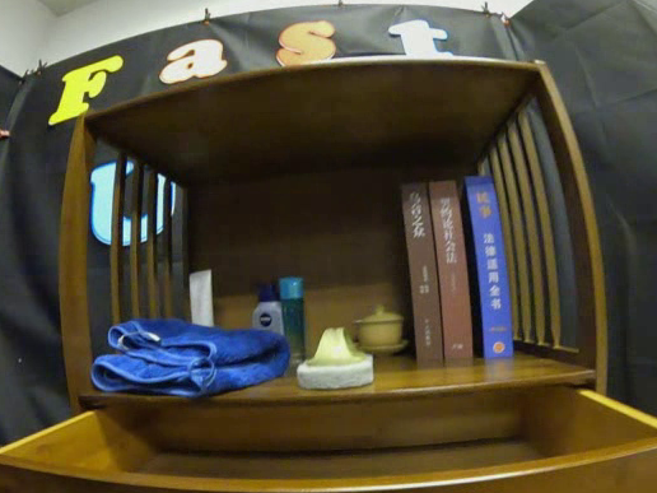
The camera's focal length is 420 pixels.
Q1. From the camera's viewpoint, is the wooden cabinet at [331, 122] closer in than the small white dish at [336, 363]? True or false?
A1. False.

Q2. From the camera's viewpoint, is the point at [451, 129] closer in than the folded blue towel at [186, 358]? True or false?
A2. False.

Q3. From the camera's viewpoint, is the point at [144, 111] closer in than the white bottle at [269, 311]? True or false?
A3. True.

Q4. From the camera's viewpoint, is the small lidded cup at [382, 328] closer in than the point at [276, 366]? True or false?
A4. False.

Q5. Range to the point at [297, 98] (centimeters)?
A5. About 48.3 centimeters.

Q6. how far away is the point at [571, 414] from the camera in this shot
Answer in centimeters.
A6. About 31.4 centimeters.

